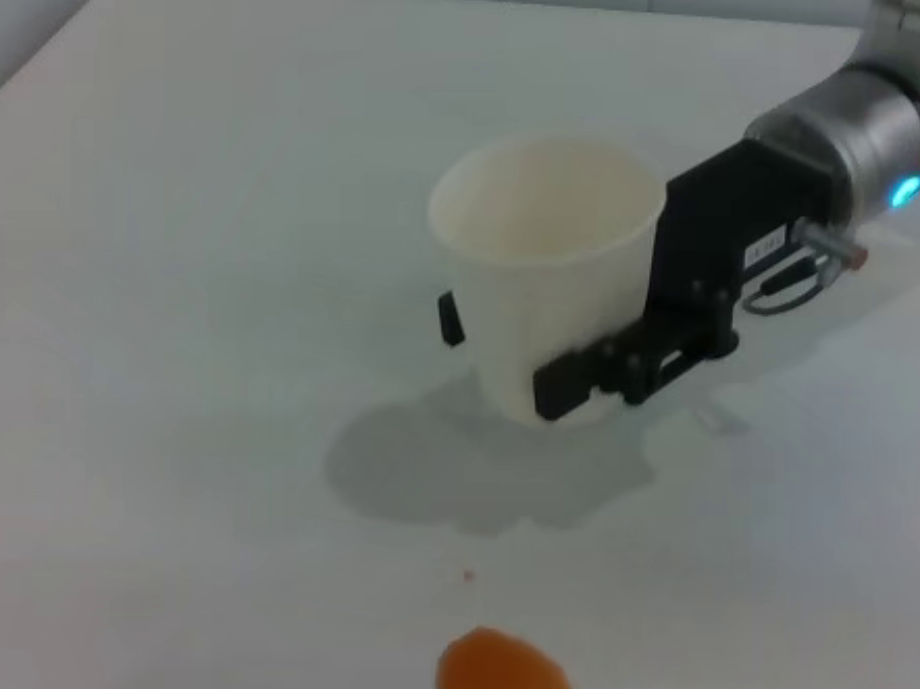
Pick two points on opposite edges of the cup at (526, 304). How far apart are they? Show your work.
Physical size ≈ 10.0 cm
Edges: (505, 415), (559, 135)
Size in the image = √((559 - 505)² + (415 - 135)²) = 285 px
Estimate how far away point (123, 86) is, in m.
0.741
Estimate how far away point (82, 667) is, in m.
0.407
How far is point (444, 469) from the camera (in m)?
0.488
